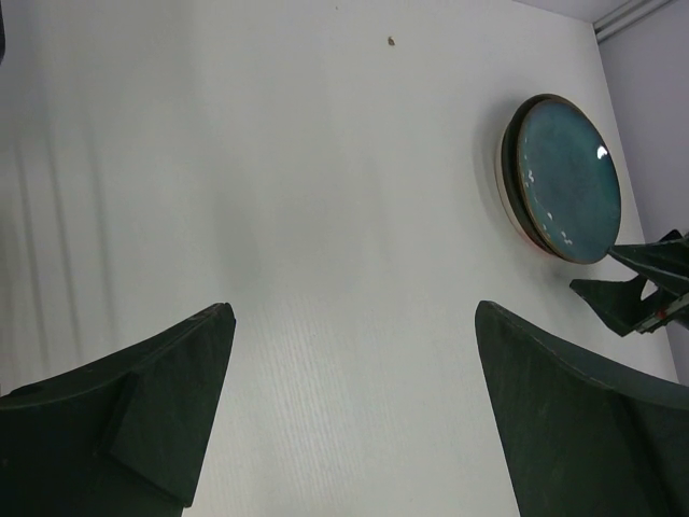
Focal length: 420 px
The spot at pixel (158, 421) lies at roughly 9.4cm from the camera.
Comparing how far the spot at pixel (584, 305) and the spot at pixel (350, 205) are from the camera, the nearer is the spot at pixel (350, 205).
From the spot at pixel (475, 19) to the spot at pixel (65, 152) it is 51.4cm.
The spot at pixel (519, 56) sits 59.4cm from the camera.
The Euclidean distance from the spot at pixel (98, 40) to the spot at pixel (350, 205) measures 24.4cm.
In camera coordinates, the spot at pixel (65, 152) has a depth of 29.8cm.
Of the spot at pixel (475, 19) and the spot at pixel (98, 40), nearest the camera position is the spot at pixel (98, 40).
